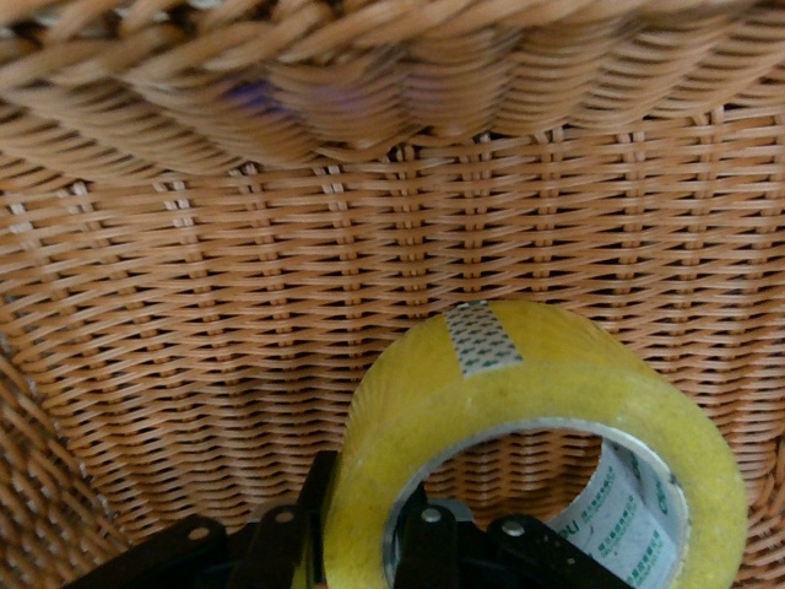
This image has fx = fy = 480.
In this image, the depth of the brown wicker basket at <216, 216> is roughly 5.4 inches.
